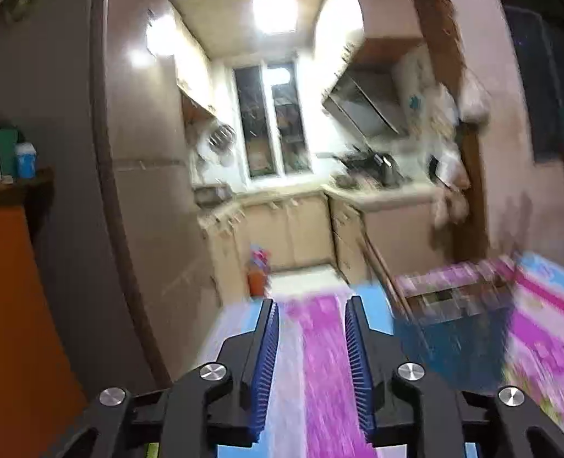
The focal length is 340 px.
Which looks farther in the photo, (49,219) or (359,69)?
(359,69)

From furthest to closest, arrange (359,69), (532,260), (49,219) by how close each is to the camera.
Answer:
(359,69), (49,219), (532,260)

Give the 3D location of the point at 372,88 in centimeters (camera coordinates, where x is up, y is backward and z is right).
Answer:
(100.4, -221.8, 63.8)

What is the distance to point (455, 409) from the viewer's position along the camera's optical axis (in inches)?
2.31

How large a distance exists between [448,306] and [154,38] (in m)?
1.18

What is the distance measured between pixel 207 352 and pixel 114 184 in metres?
0.46

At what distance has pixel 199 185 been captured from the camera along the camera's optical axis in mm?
3367

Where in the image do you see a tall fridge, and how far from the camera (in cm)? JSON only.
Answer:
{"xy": [53, 152], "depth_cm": 75.2}

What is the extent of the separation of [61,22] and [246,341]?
1066mm

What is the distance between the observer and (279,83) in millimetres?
3518

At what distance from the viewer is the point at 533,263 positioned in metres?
0.64

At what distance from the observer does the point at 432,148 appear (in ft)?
6.14

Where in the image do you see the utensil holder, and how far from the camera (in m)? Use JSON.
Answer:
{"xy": [455, 345], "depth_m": 0.307}

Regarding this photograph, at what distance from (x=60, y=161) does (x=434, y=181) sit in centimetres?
186.8

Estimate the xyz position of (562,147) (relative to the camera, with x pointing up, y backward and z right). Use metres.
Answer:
(0.486, -1.486, 1.689)

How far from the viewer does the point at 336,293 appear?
0.75m

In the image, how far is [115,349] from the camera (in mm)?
832

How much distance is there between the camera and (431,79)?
1.67 metres

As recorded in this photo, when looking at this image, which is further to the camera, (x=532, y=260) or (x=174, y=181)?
(x=174, y=181)
